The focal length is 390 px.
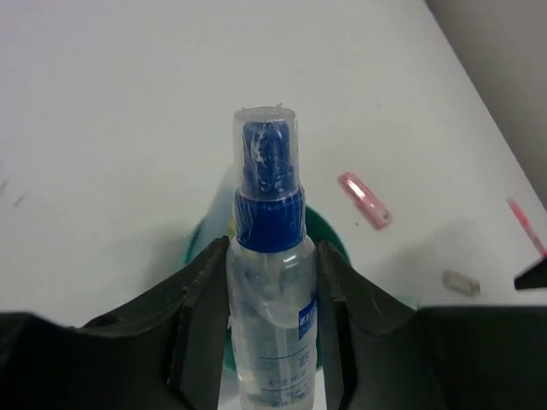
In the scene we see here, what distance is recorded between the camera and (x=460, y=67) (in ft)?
2.339

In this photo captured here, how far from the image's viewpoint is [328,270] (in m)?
0.111

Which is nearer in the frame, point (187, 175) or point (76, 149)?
point (76, 149)

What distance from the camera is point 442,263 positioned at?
50.9cm

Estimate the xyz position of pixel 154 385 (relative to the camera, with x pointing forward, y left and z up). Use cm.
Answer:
(6.4, 1.9, -3.0)

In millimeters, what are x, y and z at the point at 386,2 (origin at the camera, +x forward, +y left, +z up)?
(681, -204, 367)

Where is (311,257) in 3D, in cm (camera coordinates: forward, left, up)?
(13.5, -1.3, -1.8)

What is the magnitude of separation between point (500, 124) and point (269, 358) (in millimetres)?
794

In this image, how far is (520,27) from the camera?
2.211ft

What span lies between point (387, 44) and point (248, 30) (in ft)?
0.848

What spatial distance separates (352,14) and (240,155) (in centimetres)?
60.6

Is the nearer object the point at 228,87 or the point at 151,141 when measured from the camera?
the point at 151,141

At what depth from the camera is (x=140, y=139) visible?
0.397m

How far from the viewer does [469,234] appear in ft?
1.815

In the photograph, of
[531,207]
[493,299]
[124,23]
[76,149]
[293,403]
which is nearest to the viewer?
[293,403]

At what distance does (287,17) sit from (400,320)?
567 mm

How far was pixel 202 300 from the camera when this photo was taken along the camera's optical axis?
9.6 cm

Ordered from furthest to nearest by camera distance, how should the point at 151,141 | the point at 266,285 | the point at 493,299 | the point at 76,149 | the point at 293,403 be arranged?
1. the point at 493,299
2. the point at 151,141
3. the point at 76,149
4. the point at 293,403
5. the point at 266,285

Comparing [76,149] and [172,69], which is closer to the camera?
[76,149]

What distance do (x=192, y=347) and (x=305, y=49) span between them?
0.529 meters

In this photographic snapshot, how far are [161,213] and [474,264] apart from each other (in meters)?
0.431

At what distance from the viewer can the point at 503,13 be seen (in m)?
0.691

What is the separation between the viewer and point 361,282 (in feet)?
0.325
